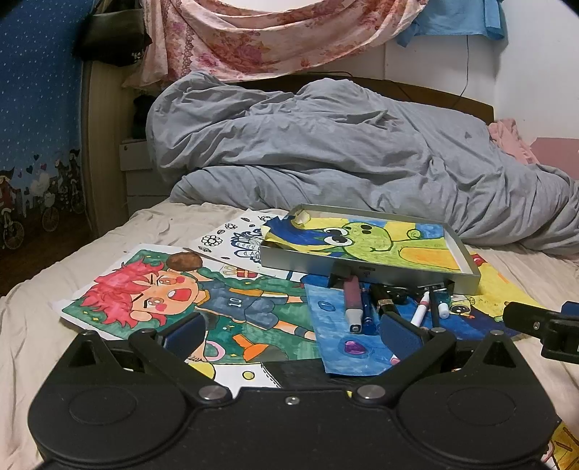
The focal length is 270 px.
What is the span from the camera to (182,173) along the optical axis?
785 millimetres

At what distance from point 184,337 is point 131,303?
0.255 m

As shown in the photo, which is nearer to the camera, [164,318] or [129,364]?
[129,364]

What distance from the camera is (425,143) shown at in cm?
66.7

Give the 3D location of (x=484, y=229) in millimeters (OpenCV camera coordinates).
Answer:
(435, -41, 502)

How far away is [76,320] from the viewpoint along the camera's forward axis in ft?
0.763

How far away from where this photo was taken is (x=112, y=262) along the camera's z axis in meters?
0.395

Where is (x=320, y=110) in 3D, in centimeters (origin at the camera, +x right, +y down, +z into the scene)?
(8.5, -42.4, 75.2)

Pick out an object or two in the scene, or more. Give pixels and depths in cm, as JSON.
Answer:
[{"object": "coloured paper drawing", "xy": [203, 300], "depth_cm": 33.1}]

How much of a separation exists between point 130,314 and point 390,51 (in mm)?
1626

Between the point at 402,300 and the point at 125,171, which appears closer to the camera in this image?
the point at 402,300

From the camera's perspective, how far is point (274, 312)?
1.064 feet

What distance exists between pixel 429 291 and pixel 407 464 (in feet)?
1.153

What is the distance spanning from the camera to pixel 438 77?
44.42 inches

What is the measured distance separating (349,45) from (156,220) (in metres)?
1.177

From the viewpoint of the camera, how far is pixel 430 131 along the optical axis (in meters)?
0.747

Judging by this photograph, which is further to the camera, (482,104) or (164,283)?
(482,104)

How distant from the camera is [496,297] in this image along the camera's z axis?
1.103ft
